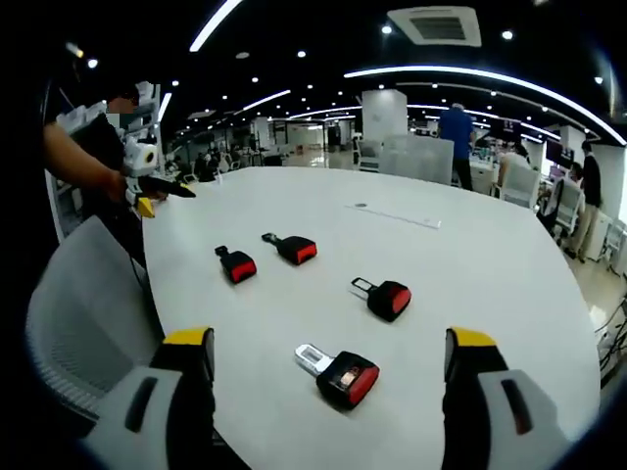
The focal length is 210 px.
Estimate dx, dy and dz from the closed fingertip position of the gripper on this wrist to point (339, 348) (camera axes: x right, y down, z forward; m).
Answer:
(0.017, 0.061, 0.087)

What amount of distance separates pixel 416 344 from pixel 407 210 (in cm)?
47.7

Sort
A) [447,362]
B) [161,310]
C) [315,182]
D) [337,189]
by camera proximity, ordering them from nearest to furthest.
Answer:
[447,362]
[161,310]
[337,189]
[315,182]

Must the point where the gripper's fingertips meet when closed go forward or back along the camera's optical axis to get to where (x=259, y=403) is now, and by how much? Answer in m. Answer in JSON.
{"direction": "forward", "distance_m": 0.024}

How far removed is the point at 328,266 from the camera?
35.6cm

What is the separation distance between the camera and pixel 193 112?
14.539ft

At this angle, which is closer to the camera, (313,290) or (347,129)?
(313,290)

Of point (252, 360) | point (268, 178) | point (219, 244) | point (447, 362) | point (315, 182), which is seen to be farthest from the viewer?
point (268, 178)

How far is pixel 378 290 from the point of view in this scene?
25.9cm

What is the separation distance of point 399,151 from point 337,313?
1.15 meters

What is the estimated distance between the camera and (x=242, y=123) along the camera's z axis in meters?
5.61

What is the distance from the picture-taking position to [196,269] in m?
0.36

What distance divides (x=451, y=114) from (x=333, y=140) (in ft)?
14.42

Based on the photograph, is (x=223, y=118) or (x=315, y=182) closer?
(x=315, y=182)

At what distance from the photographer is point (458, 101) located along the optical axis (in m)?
3.93

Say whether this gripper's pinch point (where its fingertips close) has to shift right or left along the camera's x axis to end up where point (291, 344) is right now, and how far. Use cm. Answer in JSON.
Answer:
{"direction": "left", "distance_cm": 3.8}

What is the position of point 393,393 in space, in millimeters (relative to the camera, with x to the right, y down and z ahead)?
(72, 151, 155)

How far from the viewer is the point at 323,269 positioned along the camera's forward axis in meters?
0.35

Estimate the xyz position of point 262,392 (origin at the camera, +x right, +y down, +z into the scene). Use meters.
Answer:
(-0.059, 0.154, 0.162)

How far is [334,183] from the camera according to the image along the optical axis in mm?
940

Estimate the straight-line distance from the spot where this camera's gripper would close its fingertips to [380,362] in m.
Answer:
0.11

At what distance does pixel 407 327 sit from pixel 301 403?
0.511ft

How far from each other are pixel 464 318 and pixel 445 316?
32 millimetres

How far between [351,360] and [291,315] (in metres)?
0.12

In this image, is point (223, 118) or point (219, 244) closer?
point (219, 244)

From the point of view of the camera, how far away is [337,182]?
95.3 cm

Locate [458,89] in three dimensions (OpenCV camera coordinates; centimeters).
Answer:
(350.0, -382.3, 327.3)
